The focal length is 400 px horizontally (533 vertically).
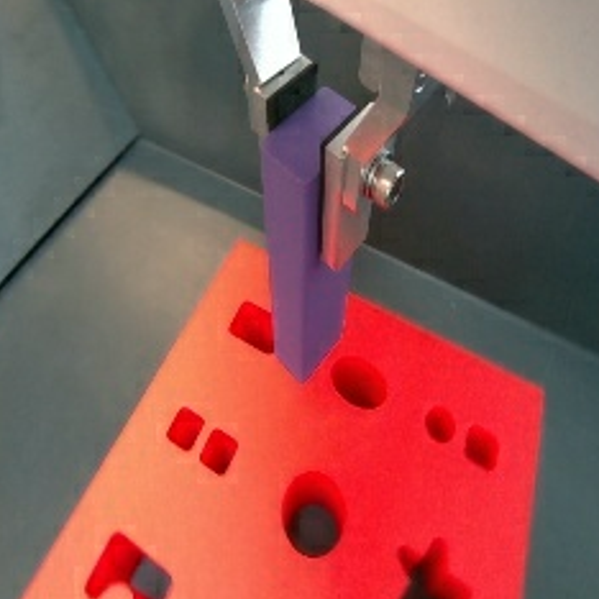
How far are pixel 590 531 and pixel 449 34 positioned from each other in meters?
0.30

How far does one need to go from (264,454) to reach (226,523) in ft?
0.12

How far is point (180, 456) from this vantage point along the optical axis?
9.35 inches

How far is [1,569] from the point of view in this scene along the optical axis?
0.834 feet

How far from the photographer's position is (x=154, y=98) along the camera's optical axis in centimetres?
42.2

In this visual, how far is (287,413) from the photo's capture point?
0.25 m

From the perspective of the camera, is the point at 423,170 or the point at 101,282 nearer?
the point at 423,170

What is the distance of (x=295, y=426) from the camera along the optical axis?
9.68 inches

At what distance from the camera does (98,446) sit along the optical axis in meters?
0.29

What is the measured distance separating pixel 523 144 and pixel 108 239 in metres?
0.36

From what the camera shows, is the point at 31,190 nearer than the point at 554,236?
No

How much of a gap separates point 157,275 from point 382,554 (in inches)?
10.29

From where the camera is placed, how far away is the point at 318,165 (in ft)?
0.40

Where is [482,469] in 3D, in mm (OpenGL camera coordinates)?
(106, -74, -233)

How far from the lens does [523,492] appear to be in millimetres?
227

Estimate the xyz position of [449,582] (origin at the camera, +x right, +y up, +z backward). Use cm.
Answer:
(8.0, -11.3, -21.2)

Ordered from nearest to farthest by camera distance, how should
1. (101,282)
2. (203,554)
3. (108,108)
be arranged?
1. (203,554)
2. (101,282)
3. (108,108)

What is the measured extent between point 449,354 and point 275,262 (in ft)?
0.53

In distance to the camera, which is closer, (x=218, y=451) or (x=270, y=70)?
(x=270, y=70)

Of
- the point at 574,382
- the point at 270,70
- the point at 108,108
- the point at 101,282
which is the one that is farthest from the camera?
the point at 108,108

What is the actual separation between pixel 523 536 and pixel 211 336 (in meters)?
0.21

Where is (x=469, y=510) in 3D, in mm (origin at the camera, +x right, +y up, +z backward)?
(95, -88, -223)

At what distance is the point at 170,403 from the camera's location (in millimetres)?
254
